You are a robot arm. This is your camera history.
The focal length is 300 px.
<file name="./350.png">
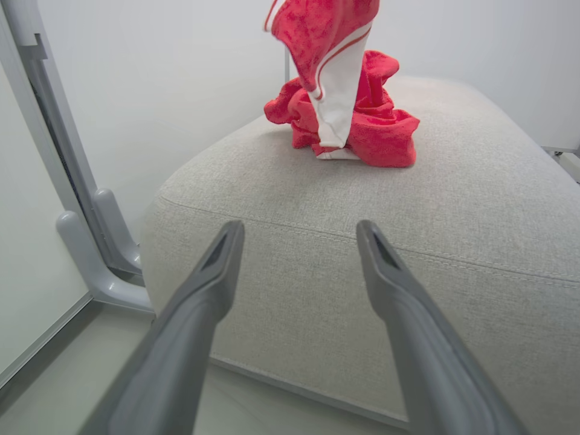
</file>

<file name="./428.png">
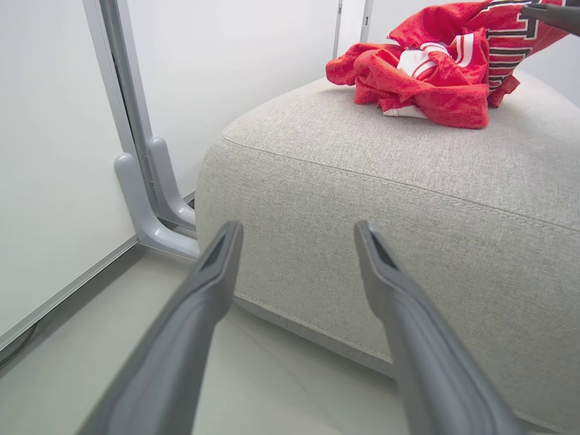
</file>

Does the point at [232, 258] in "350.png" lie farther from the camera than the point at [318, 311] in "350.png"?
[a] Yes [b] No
b
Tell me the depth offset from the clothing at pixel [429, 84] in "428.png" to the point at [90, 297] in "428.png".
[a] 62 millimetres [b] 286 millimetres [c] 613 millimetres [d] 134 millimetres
b
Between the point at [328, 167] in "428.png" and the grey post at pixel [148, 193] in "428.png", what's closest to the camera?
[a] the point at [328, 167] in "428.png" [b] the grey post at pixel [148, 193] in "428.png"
a
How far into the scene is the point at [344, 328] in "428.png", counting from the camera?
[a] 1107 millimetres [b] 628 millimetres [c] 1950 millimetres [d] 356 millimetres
d
